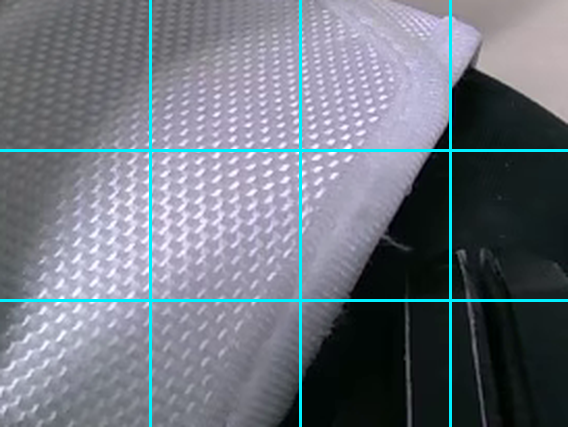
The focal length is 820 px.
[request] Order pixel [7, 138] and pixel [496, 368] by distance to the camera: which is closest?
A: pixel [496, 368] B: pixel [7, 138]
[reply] A
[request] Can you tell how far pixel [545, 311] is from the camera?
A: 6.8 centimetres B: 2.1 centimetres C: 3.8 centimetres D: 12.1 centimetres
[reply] A
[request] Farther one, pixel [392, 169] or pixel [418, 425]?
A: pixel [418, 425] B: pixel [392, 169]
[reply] B
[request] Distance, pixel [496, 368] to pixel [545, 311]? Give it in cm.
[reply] 0.7 centimetres
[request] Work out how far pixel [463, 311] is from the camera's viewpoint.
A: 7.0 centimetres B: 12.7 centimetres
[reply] A
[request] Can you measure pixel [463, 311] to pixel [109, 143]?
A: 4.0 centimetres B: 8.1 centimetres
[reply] A
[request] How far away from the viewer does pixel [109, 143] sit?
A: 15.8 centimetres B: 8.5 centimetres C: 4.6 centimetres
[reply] B
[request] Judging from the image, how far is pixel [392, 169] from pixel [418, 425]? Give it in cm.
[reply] 3.3 centimetres
